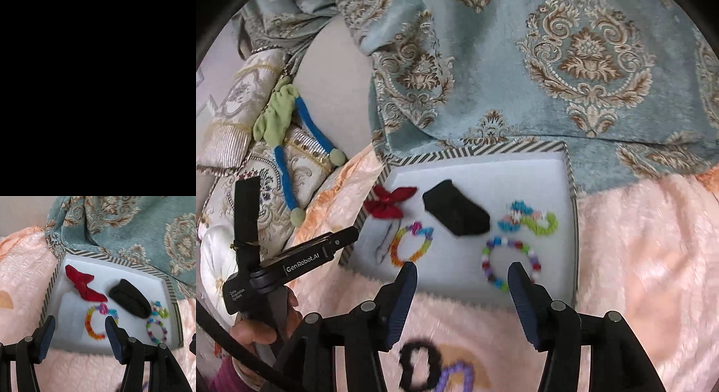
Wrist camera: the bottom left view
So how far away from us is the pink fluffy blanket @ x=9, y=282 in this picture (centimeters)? 20.0
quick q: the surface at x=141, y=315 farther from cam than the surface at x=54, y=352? yep
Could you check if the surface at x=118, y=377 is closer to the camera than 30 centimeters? yep
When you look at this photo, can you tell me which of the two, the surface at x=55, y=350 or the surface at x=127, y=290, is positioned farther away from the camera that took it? surface at x=127, y=290
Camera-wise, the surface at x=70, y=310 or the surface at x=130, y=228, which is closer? surface at x=70, y=310
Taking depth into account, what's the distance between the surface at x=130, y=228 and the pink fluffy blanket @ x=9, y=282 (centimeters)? 36.1
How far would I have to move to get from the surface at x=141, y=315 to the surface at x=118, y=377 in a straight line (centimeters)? 13.5
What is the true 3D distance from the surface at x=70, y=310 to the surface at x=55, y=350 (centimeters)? 7.7
